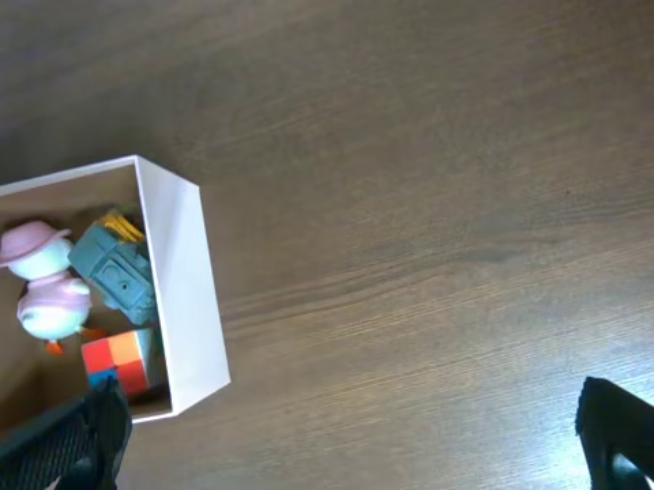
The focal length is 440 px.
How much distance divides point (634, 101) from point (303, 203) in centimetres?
30.8

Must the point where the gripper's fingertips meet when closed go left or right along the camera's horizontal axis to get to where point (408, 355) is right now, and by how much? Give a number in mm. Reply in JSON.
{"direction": "right", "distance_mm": 68}

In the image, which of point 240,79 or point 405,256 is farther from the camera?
point 240,79

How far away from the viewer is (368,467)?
1.250ft

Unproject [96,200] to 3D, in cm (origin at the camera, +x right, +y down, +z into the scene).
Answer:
(-20.6, -4.0, 40.0)

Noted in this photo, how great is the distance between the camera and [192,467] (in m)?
0.403

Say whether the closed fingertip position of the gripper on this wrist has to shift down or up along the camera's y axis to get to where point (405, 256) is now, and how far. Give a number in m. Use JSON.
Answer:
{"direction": "up", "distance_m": 0.024}

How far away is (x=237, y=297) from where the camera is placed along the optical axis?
0.412 meters

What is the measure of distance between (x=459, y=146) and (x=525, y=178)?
0.211ft

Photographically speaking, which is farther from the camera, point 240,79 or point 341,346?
point 240,79

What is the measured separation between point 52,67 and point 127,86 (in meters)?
0.088

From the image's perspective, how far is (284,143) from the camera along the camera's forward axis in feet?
1.376

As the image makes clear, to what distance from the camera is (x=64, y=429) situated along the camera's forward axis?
0.077 meters

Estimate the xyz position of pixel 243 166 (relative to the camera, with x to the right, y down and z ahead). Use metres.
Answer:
(-0.079, -0.074, 0.423)

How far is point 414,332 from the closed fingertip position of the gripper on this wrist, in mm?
303

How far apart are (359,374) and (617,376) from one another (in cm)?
21.7

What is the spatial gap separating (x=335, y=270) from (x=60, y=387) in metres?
0.285

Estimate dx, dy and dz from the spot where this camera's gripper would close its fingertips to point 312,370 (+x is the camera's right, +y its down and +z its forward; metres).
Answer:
(-0.015, 0.078, 0.301)

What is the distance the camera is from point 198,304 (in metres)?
0.369

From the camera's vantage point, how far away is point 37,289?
39.5 centimetres

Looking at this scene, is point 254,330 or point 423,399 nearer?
point 423,399

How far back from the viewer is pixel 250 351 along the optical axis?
40.5 cm

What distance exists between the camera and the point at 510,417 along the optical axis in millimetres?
368

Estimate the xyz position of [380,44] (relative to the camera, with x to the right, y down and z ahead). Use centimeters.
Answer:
(5.1, -19.0, 41.5)

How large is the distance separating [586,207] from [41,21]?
0.572 metres
